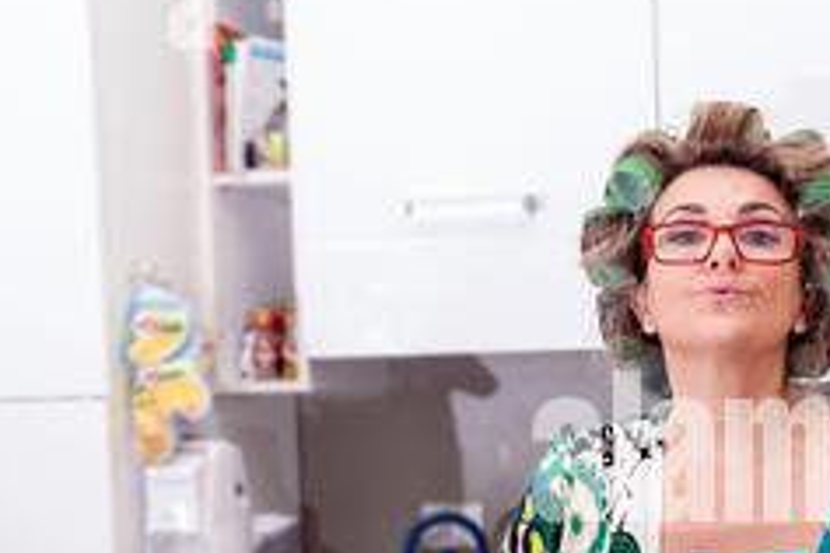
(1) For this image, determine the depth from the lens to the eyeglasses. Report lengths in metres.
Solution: 1.95 m.
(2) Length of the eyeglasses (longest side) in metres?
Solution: 0.15 m.
